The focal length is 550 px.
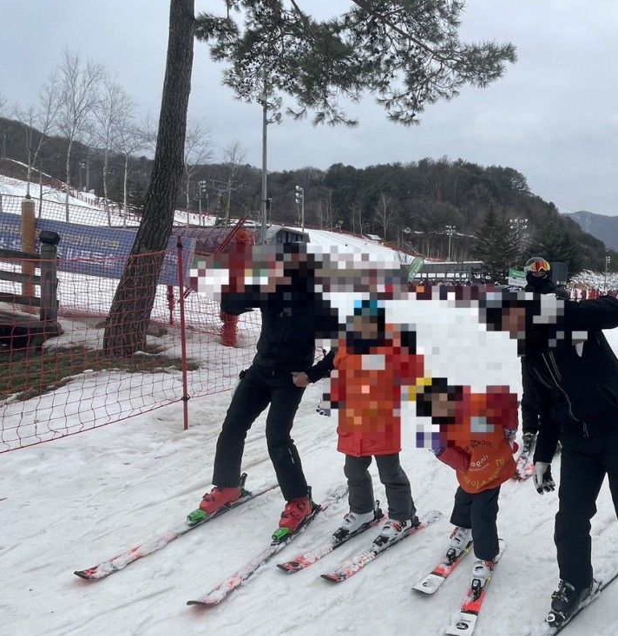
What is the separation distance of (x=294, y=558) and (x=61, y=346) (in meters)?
5.54

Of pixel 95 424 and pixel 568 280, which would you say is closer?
pixel 95 424

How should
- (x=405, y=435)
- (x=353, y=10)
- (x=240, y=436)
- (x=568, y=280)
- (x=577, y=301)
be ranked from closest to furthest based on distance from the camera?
(x=577, y=301)
(x=405, y=435)
(x=240, y=436)
(x=353, y=10)
(x=568, y=280)

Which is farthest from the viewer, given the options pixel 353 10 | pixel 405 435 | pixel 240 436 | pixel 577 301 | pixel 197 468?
pixel 353 10

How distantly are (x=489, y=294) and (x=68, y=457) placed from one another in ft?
12.3

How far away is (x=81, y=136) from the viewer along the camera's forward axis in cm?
4007

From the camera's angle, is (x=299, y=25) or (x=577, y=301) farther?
(x=299, y=25)

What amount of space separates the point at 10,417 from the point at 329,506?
3.37 meters

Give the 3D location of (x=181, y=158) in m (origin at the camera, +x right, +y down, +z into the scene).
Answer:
(-1.79, -2.25, 7.80)

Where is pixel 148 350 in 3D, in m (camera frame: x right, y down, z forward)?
(-2.17, 0.45, 7.54)

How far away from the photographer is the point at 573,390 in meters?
2.37

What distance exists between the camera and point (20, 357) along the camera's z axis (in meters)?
7.25

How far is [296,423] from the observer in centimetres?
590

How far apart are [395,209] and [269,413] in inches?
3083

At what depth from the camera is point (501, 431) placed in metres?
2.73

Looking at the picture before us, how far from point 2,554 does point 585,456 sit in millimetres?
3200

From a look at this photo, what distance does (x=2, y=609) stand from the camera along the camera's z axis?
2734 millimetres

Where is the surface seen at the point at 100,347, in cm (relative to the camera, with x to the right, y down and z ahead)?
(-282, 40, 750)

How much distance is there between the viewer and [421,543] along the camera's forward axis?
3294 millimetres

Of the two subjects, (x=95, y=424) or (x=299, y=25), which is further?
(x=299, y=25)

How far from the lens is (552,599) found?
2535 mm

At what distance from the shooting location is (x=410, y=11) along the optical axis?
8235 millimetres

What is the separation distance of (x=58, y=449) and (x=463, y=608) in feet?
11.5
